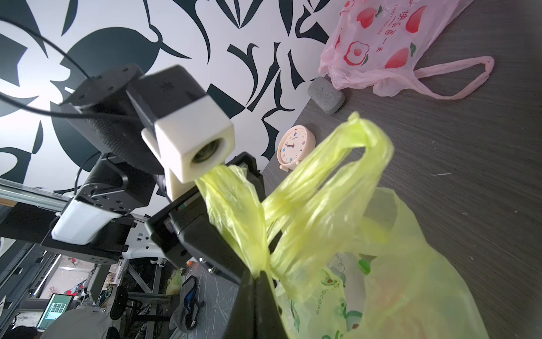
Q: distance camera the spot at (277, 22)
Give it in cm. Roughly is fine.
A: approx. 56 centimeters
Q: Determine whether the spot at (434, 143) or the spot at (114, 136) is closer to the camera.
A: the spot at (114, 136)
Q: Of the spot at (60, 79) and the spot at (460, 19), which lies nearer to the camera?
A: the spot at (460, 19)
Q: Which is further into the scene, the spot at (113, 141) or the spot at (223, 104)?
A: the spot at (223, 104)
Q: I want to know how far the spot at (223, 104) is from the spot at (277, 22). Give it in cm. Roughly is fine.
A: approx. 27 centimeters
